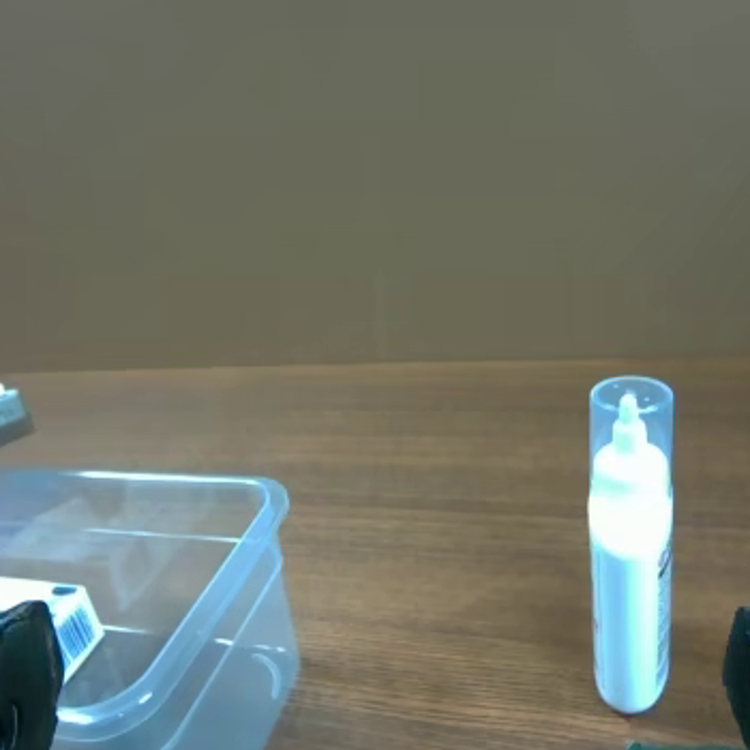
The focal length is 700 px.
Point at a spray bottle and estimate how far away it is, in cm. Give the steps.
Position in the image: (628, 399)
Opposite edges: (591, 544), (669, 545)
Span in the image = √((669 − 591)² + (545 − 544)²) = 78 px
Real span ≈ 2.8 cm
Distance from the camera = focal length × real span ÷ span in the image = 700 × 2.8 ÷ 78 = 25.1 cm
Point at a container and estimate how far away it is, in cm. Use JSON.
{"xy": [163, 538], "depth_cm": 33.9}
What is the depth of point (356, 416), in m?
0.579
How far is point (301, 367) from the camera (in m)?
0.695
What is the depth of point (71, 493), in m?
0.340
